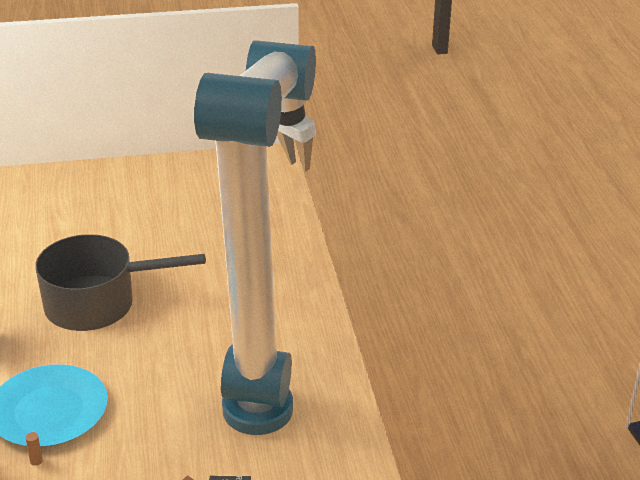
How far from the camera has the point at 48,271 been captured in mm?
2557

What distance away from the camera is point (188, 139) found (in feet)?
10.079

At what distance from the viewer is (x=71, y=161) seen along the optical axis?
304.3 centimetres

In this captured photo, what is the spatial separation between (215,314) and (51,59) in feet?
2.707

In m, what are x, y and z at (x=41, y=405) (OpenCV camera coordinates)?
(-0.550, 0.327, 2.288)

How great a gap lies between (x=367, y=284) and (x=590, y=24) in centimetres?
225.4

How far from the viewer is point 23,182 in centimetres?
295.8

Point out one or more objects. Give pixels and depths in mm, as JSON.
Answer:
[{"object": "plate", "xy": [51, 404], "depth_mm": 2291}, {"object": "cylinder", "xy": [34, 448], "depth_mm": 2138}]

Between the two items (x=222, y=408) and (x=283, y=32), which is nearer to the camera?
(x=222, y=408)

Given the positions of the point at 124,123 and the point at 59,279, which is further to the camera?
the point at 124,123

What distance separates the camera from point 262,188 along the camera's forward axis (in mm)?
1901

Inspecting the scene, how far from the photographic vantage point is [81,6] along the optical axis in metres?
5.443

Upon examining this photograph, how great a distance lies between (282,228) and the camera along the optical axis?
2801mm

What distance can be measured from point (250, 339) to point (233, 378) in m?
0.117

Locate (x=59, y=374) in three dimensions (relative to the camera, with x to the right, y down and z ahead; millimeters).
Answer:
(-528, 273, 2349)

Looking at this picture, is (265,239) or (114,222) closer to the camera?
(265,239)

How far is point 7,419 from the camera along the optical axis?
224.8 centimetres

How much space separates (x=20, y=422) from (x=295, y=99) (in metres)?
0.822
